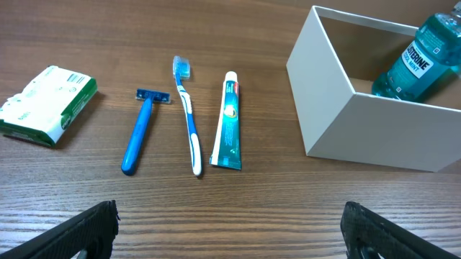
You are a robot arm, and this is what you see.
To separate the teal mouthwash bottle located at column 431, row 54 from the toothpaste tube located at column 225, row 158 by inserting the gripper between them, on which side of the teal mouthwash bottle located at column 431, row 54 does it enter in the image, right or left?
left
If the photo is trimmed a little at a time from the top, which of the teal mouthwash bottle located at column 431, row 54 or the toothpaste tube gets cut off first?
the teal mouthwash bottle
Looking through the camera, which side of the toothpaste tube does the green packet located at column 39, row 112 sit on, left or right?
left
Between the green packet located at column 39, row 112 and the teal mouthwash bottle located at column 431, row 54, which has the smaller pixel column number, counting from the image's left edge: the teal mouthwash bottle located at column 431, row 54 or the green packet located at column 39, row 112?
the green packet
